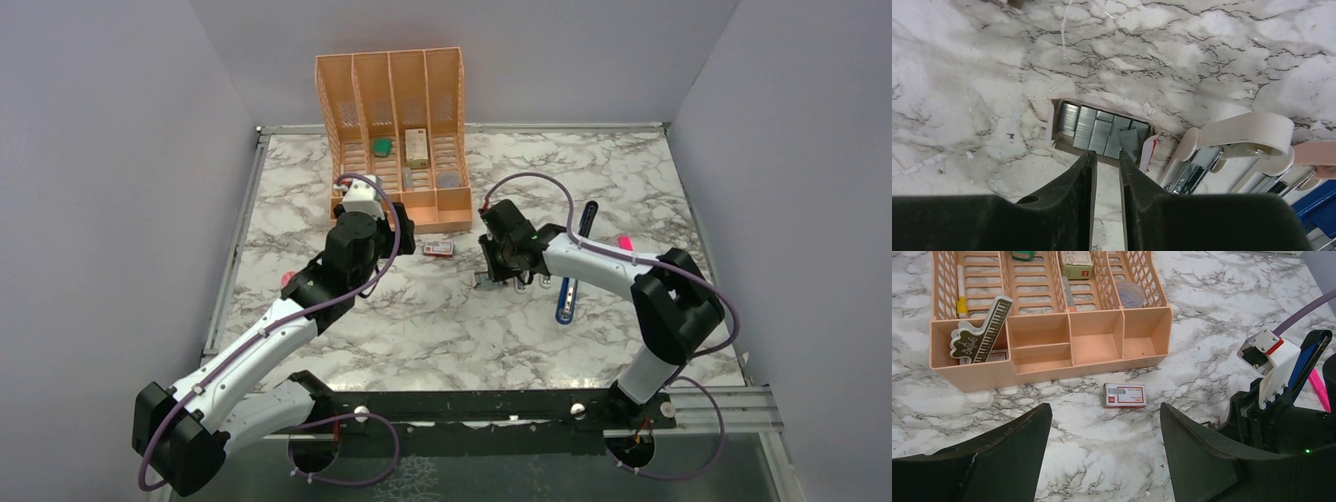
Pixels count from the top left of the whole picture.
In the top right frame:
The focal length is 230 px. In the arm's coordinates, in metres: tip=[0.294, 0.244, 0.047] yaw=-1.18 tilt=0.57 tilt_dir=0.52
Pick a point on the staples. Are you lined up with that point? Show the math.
Staples: pixel (1101, 132)
Where the gripper would land: (1111, 140)
Offset right in the image ~ -0.008 m
Offset up in the image ~ 0.008 m
Image right, in the arm's axes = (cos(yaw), sin(yaw)) = (cos(-1.18), sin(-1.18)) = (0.381, -0.925)
Image up, in the arm's axes = (-sin(yaw), cos(yaw)) = (0.925, 0.381)
Move = offset right * image right + offset up * image up = -0.008 * (0.381, -0.925) + 0.008 * (0.925, 0.381) = (0.004, 0.010) m
New position = tip + move = (0.294, 0.244) + (0.004, 0.010) = (0.298, 0.254) m
Length of the move = sqrt(0.004**2 + 0.010**2) = 0.011 m
Lined up (within 0.02 m)? 0.011 < 0.02, so yes
